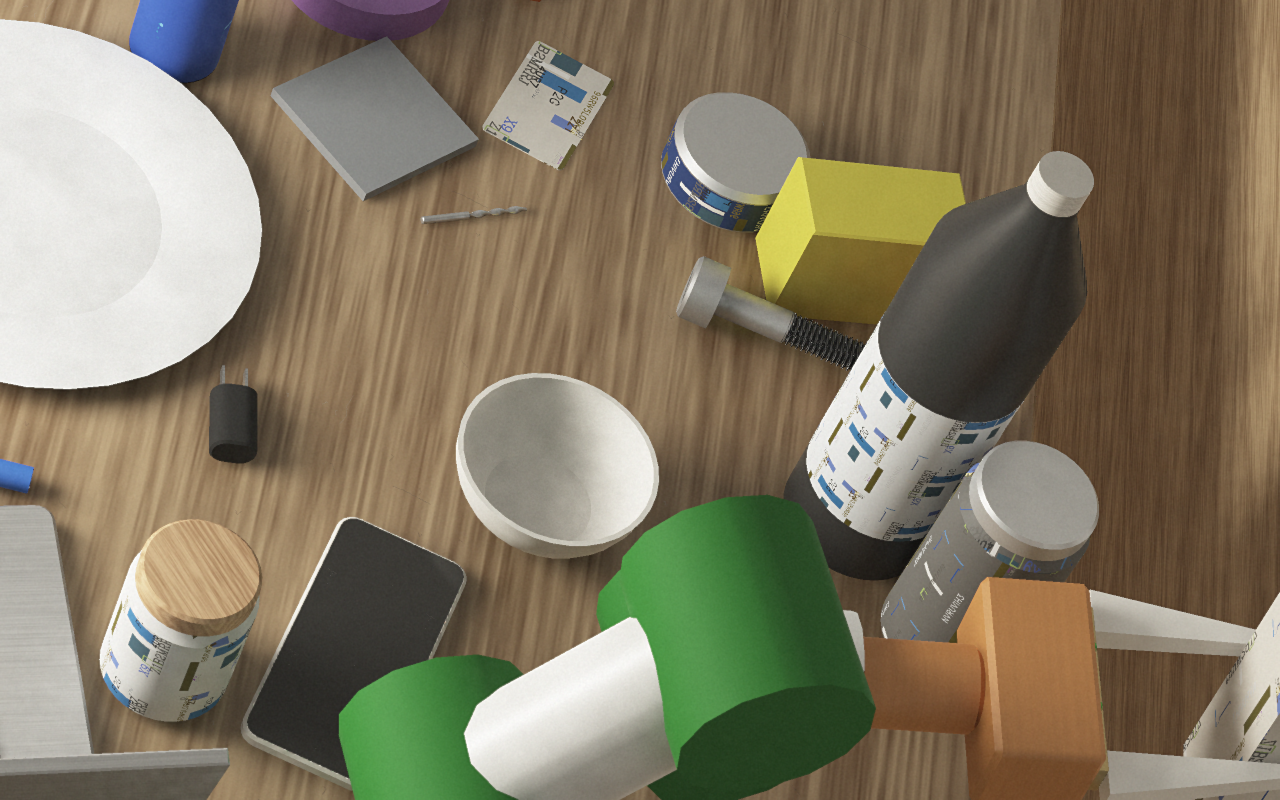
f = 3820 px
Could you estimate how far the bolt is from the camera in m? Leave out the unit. 2.19
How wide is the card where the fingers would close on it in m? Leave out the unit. 0.05
